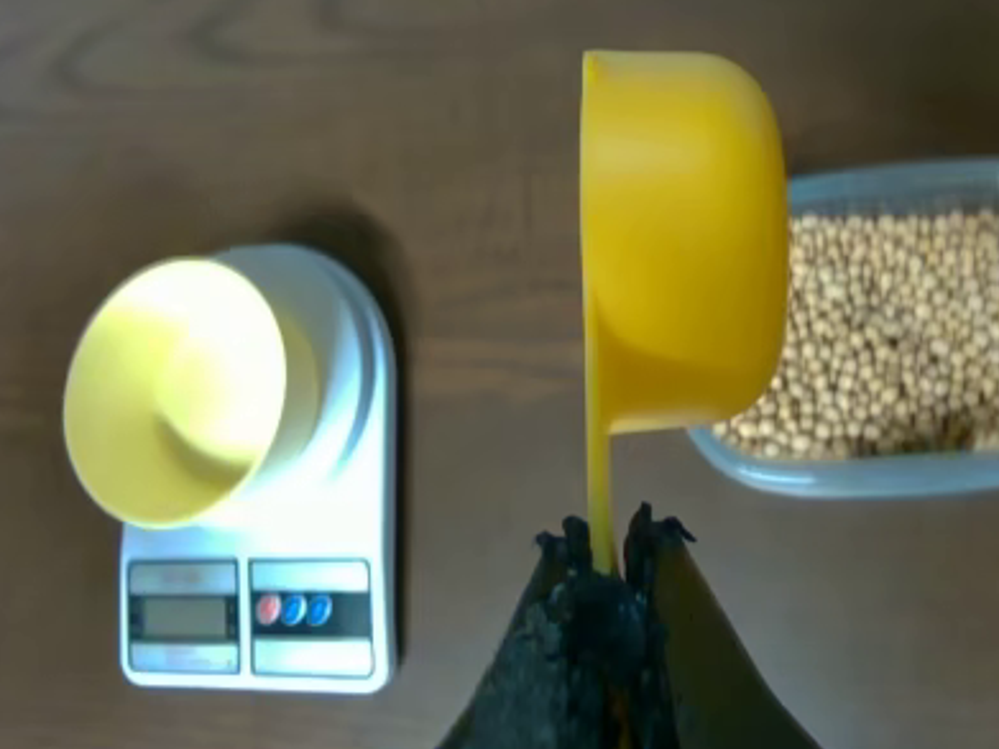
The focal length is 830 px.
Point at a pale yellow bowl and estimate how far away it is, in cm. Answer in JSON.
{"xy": [175, 387], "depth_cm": 41.8}
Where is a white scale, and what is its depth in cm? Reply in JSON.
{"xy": [259, 589], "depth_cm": 40.4}
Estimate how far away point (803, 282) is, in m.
0.327
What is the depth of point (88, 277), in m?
0.502
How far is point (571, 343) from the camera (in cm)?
41.0
